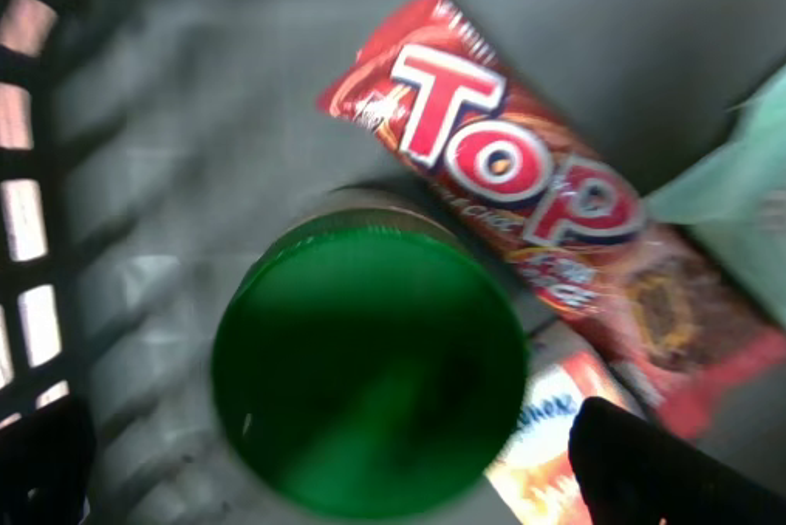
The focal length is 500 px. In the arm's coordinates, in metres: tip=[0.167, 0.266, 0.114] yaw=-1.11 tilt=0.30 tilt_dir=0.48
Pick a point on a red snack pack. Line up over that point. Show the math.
Red snack pack: pixel (684, 339)
Spot straight below the gripper: (323, 414)
Offset right in the picture ≈ 0.121 m
Offset up in the picture ≈ -0.006 m (as if seen from straight overhead; perspective puts the point's pixel above the landing spot)
Picture right, in the arm's axes = (cos(yaw), sin(yaw)) = (cos(-1.11), sin(-1.11)) = (0.445, -0.896)
Picture up, in the arm's axes = (-sin(yaw), cos(yaw)) = (0.896, 0.445)
Move = offset right · picture right + offset up · picture up = 0.121 · (0.445, -0.896) + (-0.006) · (0.896, 0.445) = (0.048, -0.111) m
Target = tip + move = (0.167, 0.266) + (0.048, -0.111) = (0.215, 0.155) m
Distance to move = √(0.048² + (-0.111)²) = 0.121 m
Already lined up (within 0.02 m)? 0.121 ≥ 0.02, so no
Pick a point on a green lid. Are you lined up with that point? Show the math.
Green lid: pixel (372, 355)
Spot straight below the gripper: (323, 414)
Offset right in the picture ≈ 0.009 m
Offset up in the picture ≈ 0.013 m
Picture right, in the arm's axes = (cos(yaw), sin(yaw)) = (cos(-1.11), sin(-1.11)) = (0.445, -0.896)
Picture up, in the arm's axes = (-sin(yaw), cos(yaw)) = (0.896, 0.445)
Move = offset right · picture right + offset up · picture up = 0.009 · (0.445, -0.896) + 0.013 · (0.896, 0.445) = (0.016, -0.002) m
Target = tip + move = (0.167, 0.266) + (0.016, -0.002) = (0.183, 0.264) m
Distance to move = √(0.016² + (-0.002)²) = 0.016 m
Lined up (within 0.02 m)? 0.016 < 0.02, so yes
